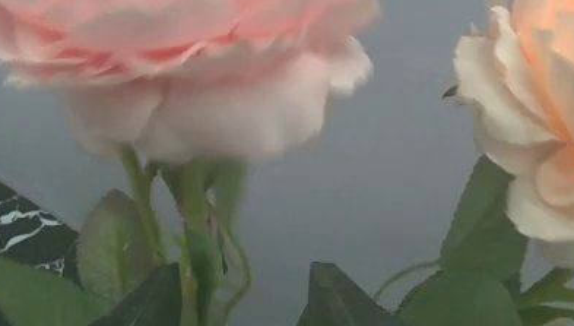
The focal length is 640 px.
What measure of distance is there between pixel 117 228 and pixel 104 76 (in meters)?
0.07

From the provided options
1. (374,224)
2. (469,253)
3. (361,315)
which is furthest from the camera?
(374,224)

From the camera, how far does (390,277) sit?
40.5cm

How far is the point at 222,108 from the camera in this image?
0.343 feet

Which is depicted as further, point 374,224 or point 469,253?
point 374,224

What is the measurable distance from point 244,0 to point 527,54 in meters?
0.06

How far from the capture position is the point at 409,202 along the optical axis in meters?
0.37

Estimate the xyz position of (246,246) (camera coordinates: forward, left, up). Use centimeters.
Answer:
(45.5, 3.0, -6.1)

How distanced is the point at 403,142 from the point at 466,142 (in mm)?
34

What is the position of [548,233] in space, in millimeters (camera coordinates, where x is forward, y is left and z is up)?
(120, -49, -13)

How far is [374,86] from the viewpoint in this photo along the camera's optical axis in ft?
1.14

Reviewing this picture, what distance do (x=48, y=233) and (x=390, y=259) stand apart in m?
0.32

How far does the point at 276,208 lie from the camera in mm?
424

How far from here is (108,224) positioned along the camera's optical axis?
0.16 metres

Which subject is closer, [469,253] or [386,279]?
[469,253]

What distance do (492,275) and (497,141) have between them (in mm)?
37

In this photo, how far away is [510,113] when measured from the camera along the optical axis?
0.12 meters

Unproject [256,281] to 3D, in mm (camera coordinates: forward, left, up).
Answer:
(470, 23, -89)

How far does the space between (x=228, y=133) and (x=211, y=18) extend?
0.02m

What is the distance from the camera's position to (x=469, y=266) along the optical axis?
0.15m

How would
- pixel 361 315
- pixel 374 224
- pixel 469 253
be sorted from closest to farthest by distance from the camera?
pixel 361 315
pixel 469 253
pixel 374 224

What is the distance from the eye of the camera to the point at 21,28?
3.90 inches
